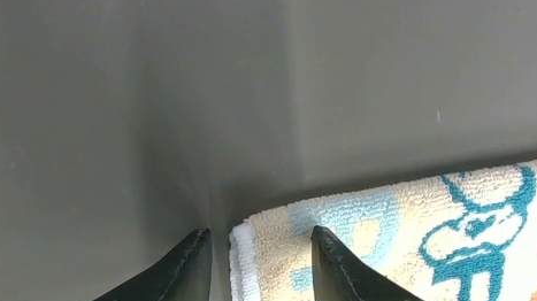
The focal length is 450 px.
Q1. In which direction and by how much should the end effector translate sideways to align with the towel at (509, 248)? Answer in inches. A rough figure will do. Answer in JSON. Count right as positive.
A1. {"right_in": 4}

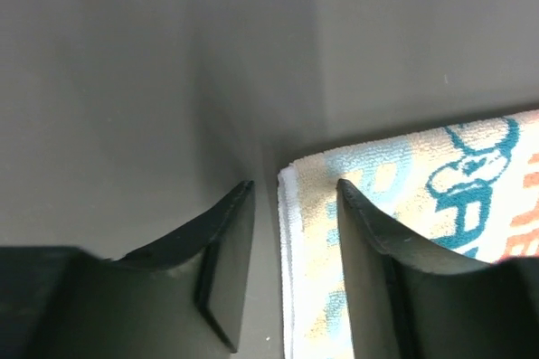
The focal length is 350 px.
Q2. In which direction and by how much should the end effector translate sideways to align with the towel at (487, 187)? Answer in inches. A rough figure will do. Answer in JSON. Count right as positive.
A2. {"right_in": 4}

